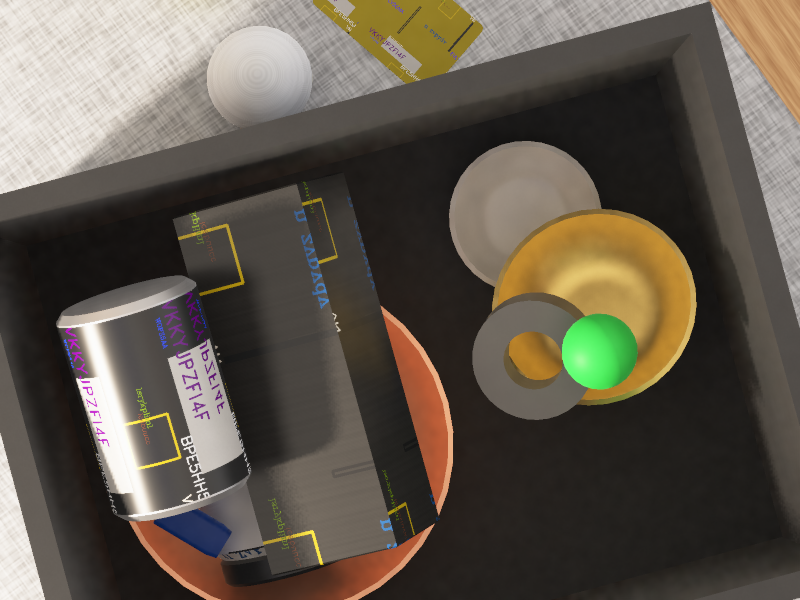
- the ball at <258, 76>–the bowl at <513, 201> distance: 0.17 metres
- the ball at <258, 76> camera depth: 1.68 metres
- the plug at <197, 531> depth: 1.64 metres
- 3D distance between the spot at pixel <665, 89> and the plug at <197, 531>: 0.36 metres
